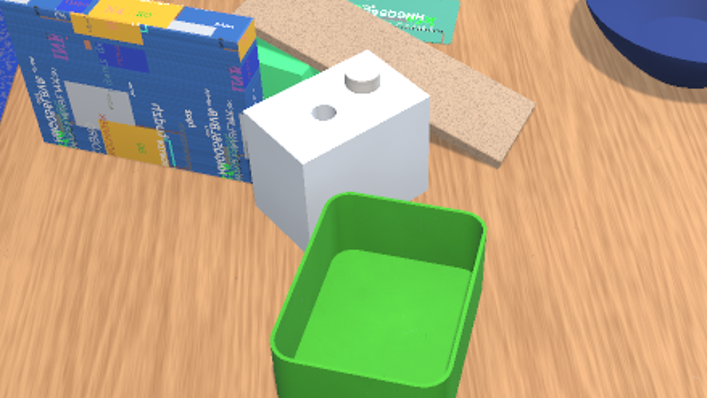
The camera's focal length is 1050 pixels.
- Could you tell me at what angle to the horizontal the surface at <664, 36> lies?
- 0°
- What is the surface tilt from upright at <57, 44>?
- 0°
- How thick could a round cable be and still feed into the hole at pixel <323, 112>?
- 1.4 centimeters
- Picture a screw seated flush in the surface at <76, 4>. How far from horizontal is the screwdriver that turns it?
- 89°
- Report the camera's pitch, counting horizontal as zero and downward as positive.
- 45°
